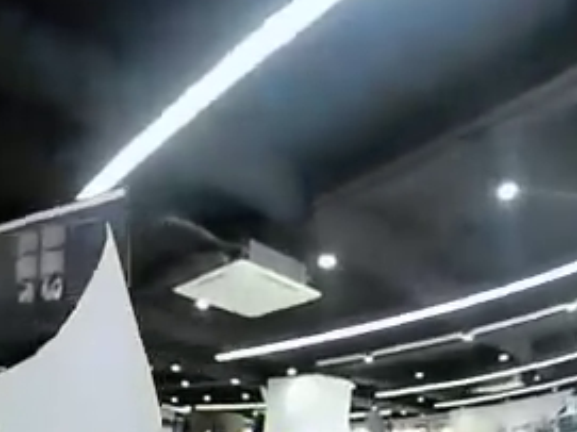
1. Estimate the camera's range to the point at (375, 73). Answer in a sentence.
The point at (375, 73) appears at a camera distance of 91 in.
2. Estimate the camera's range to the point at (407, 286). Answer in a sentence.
The point at (407, 286) appears at a camera distance of 165 in.
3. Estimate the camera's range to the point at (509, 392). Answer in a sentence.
The point at (509, 392) appears at a camera distance of 225 in.
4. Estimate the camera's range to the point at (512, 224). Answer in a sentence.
The point at (512, 224) appears at a camera distance of 134 in.
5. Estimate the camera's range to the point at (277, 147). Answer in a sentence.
The point at (277, 147) appears at a camera distance of 108 in.
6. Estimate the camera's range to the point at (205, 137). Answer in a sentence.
The point at (205, 137) appears at a camera distance of 104 in.
